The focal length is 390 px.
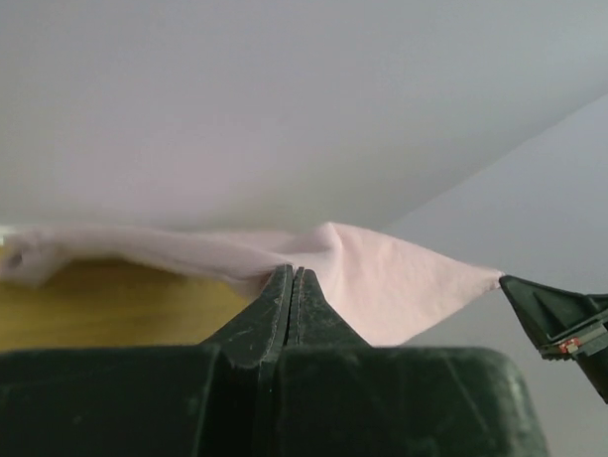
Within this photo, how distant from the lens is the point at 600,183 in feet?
2.324

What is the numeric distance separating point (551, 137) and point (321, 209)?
0.484 m

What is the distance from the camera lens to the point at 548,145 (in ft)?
2.519

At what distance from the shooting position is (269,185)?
629 mm

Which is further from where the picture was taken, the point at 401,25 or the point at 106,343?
the point at 106,343

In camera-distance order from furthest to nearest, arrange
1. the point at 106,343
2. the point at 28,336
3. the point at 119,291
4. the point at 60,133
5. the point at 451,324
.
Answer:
the point at 451,324
the point at 119,291
the point at 106,343
the point at 28,336
the point at 60,133

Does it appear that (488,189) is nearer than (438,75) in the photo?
No

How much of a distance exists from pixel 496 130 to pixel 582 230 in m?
0.257

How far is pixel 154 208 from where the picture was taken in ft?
1.920

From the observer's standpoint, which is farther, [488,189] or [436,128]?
[488,189]

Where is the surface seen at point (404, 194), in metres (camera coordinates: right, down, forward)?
(0.220, -0.075, 0.848)

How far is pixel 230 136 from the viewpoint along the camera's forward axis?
0.487 metres

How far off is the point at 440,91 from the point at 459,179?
1.244 ft

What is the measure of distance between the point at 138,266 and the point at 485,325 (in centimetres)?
70.3

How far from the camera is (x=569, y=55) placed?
55.3 centimetres

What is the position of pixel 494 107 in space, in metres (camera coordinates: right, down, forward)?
(0.310, -0.196, 0.623)

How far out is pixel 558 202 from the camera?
2.465 feet

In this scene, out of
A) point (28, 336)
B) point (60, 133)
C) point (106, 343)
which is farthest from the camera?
point (106, 343)

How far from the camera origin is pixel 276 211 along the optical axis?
28.52 inches

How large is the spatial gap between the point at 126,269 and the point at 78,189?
0.540 ft

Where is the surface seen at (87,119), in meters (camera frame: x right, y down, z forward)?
(-0.217, -0.109, 0.391)

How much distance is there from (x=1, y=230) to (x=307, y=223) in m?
0.514

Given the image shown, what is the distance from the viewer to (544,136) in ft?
2.539
